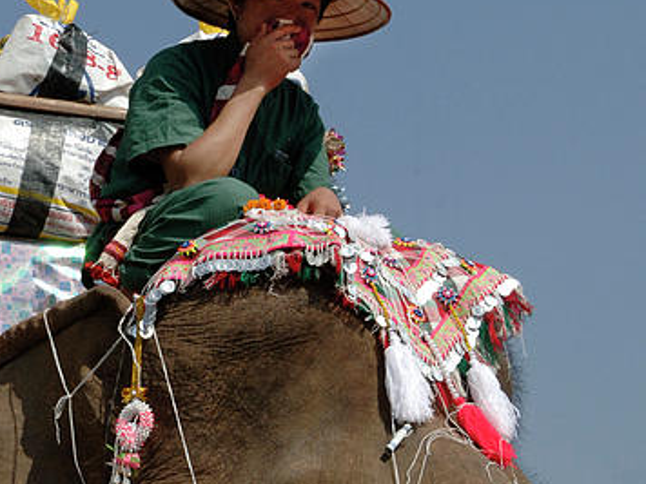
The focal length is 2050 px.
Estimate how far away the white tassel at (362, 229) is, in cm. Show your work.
Edge pixels: (339, 224), (391, 229)
Physical size ≈ 11.8 cm
Apparent size = √((391 - 339)² + (229 - 224)²) = 52 px
Distance from the camera = focal length · physical size / apparent size = 2050 · 11.8 / 52 = 465.2 cm
